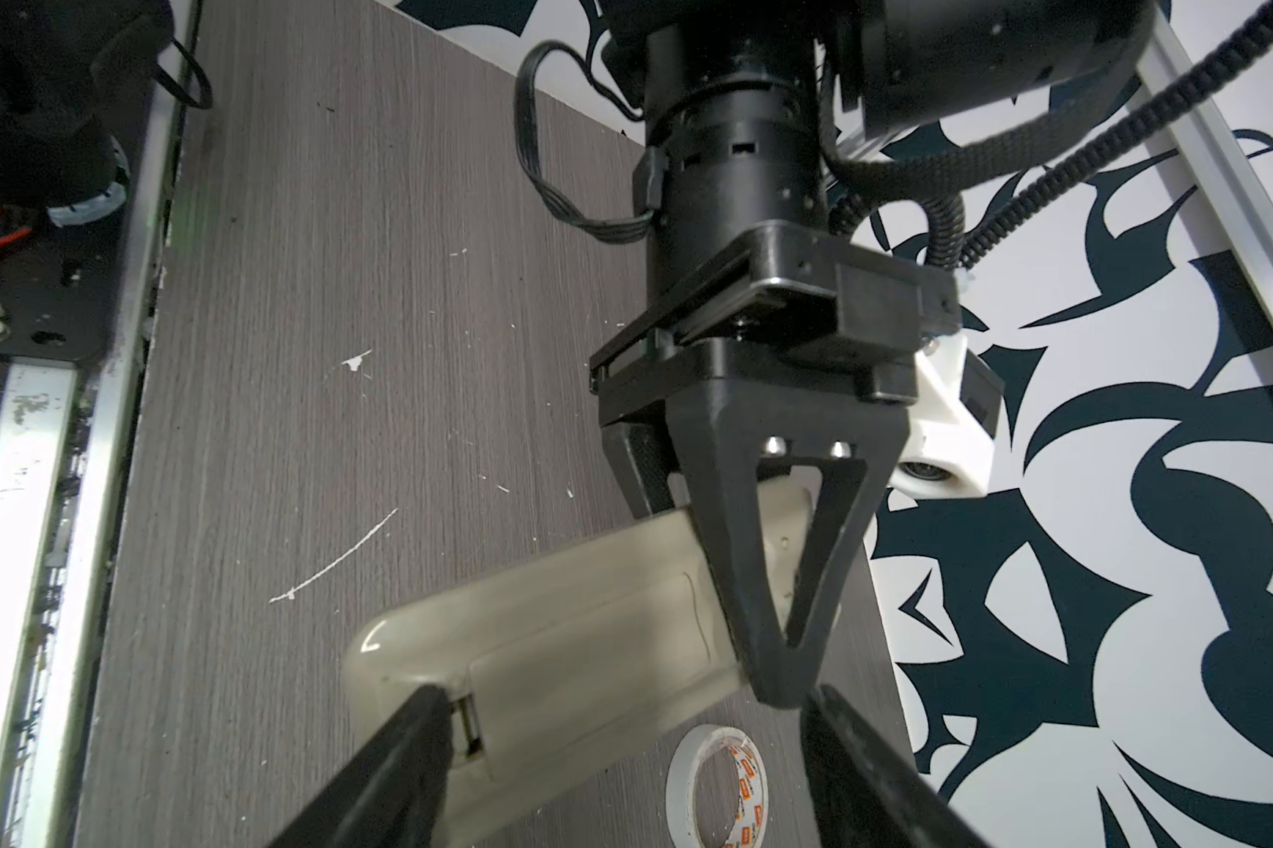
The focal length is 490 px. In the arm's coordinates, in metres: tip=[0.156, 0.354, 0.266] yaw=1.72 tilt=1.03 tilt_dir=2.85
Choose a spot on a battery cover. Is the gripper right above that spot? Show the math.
Battery cover: pixel (603, 670)
Where the gripper would land: (575, 706)
Error right in the image ≈ 0.006 m
Error up in the image ≈ 0.006 m
Image right, in the arm's axes = (cos(yaw), sin(yaw)) = (cos(1.72), sin(1.72)) = (-0.149, 0.989)
Image up, in the arm's axes = (-sin(yaw), cos(yaw)) = (-0.989, -0.149)
Move = error right × image right + error up × image up = 0.006 × (-0.149, 0.989) + 0.006 × (-0.989, -0.149) = (-0.007, 0.005) m
Target = tip + move = (0.156, 0.354) + (-0.007, 0.005) = (0.149, 0.359) m
Distance to move = √((-0.007)² + 0.005²) = 0.009 m
Lined up (within 0.02 m)? 0.009 < 0.02, so yes
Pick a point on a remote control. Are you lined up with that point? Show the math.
Remote control: pixel (566, 638)
Where the gripper would land: (575, 706)
Error right in the image ≈ -0.004 m
Error up in the image ≈ 0.013 m
Image right, in the arm's axes = (cos(yaw), sin(yaw)) = (cos(1.72), sin(1.72)) = (-0.149, 0.989)
Image up, in the arm's axes = (-sin(yaw), cos(yaw)) = (-0.989, -0.149)
Move = error right × image right + error up × image up = -0.004 × (-0.149, 0.989) + 0.013 × (-0.989, -0.149) = (-0.012, -0.006) m
Target = tip + move = (0.156, 0.354) + (-0.012, -0.006) = (0.144, 0.348) m
Distance to move = √((-0.012)² + (-0.006)²) = 0.013 m
Lined up (within 0.02 m)? 0.013 < 0.02, so yes
